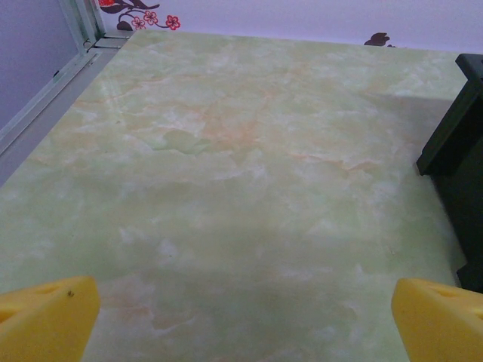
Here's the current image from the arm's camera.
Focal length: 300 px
To reach the black container at (460, 151), the hand has to go right.
Counting only the direction the gripper points, the black container at (460, 151) is ahead of the jaw tips by 4.4 inches.
